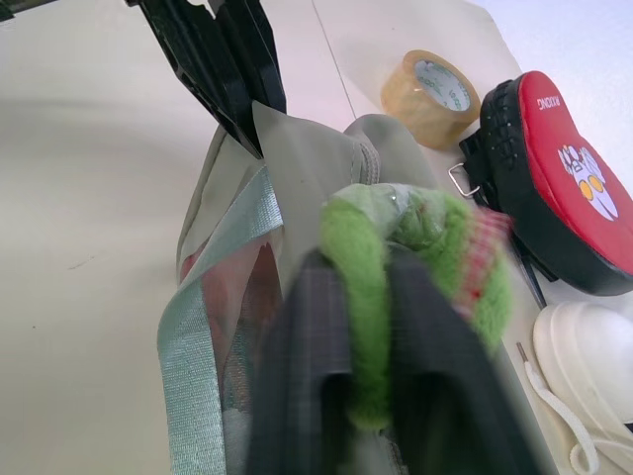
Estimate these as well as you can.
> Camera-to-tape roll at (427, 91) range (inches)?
15.7
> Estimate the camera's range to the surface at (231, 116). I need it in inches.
5.5
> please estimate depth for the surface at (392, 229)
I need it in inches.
3.5
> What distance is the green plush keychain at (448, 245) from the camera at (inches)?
3.9
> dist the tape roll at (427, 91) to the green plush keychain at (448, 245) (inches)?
13.6
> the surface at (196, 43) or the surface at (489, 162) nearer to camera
surface at (196, 43)
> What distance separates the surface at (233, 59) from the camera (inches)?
5.4
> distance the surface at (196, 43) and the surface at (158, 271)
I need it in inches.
5.9
